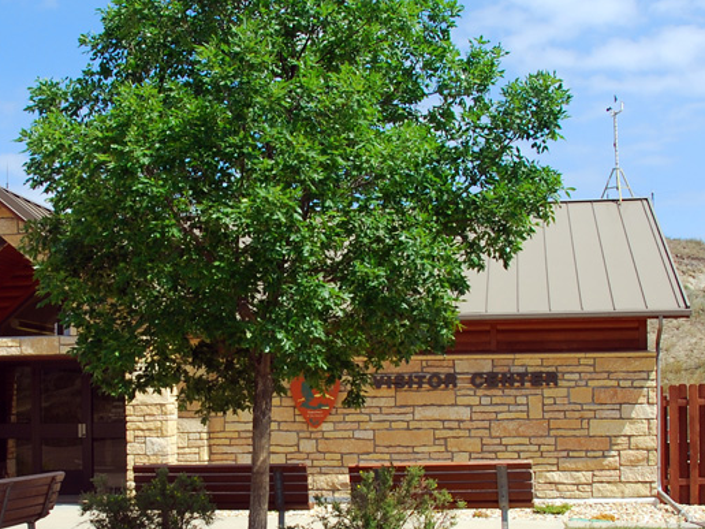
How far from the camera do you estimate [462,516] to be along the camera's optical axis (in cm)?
1479

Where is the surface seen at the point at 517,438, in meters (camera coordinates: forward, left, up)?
(16.36, -2.36, -2.51)

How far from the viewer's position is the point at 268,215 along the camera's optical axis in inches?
309

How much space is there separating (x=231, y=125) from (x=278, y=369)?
1.93 meters

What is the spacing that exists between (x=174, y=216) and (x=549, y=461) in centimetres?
941

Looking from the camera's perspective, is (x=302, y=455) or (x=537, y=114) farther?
(x=302, y=455)

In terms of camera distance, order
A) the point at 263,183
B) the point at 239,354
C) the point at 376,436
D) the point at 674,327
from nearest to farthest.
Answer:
the point at 263,183 → the point at 239,354 → the point at 376,436 → the point at 674,327

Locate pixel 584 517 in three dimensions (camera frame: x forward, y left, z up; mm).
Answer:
(14778, -3003, -3299)

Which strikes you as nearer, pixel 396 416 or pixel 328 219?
pixel 328 219

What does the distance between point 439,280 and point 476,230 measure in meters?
1.14

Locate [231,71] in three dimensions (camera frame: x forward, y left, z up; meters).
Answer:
(8.38, 0.90, 1.40)

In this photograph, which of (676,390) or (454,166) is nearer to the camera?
(454,166)

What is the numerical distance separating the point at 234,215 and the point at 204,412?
3.15m

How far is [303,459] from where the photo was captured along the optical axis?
16.6 m

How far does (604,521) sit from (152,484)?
633 cm

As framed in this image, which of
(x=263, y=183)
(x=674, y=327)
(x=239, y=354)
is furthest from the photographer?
(x=674, y=327)

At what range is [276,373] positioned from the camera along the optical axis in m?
8.91

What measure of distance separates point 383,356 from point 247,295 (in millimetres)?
1863

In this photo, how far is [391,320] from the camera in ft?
29.2

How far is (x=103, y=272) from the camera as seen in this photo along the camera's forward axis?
30.3ft

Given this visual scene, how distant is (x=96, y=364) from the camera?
891 centimetres

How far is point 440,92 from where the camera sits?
9745mm

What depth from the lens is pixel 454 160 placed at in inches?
374
